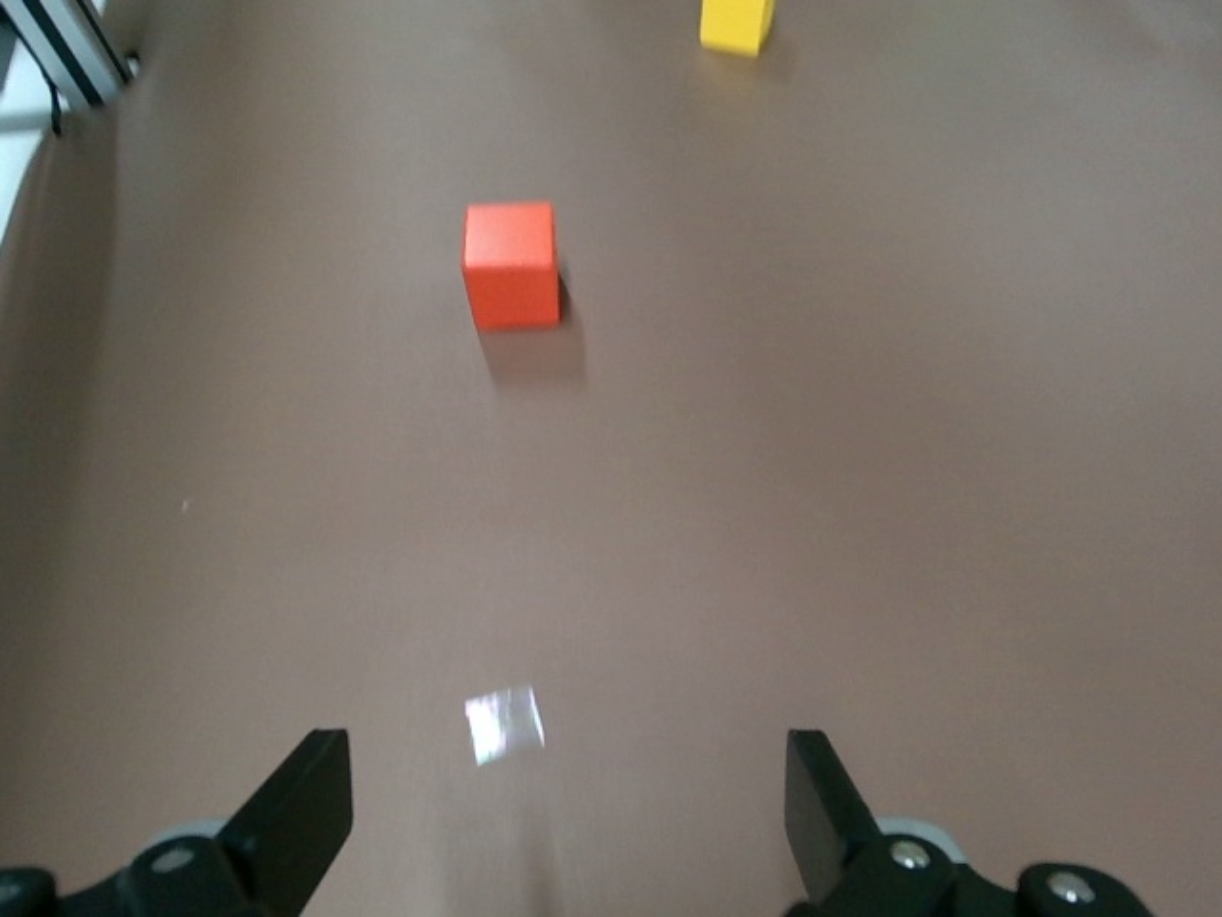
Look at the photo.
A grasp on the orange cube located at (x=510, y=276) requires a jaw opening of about 5.0 cm.
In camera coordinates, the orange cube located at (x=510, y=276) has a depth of 39.9 cm.
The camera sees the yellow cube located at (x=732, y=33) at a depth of 58.7 cm.
